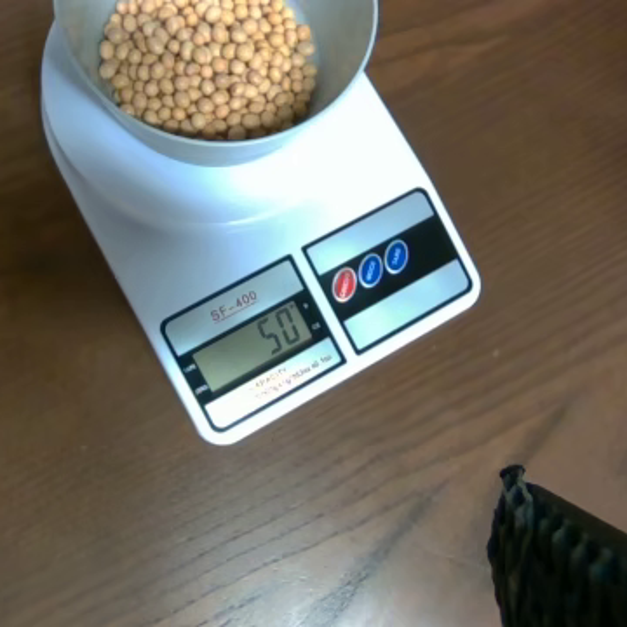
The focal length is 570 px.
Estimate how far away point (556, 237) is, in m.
0.294
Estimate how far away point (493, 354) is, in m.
0.280
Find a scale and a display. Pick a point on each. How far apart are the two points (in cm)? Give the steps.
Scale: at (289, 262), depth ≈ 25.6 cm
Display: at (270, 338), depth ≈ 25.3 cm
Gap across the image ≈ 3.6 cm
Depth gap = 25.6 − 25.3 = 0.3 cm
Straight-line distance = √(gap across the image² + depth gap²) = √(3.6² + 0.3²) = 3.6 cm
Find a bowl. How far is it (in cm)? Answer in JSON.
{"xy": [349, 44], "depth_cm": 22.5}
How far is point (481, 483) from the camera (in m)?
0.268
